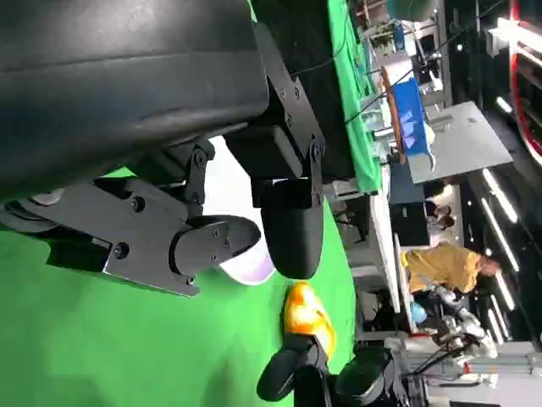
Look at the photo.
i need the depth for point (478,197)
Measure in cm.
About 533.0 centimetres.
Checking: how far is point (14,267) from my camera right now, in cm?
I'd say 14.5 centimetres.
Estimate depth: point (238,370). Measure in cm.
I'd say 29.2 centimetres.
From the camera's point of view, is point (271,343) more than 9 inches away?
yes
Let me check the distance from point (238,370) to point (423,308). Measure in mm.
My estimate is 2736 millimetres.
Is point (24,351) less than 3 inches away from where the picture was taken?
no
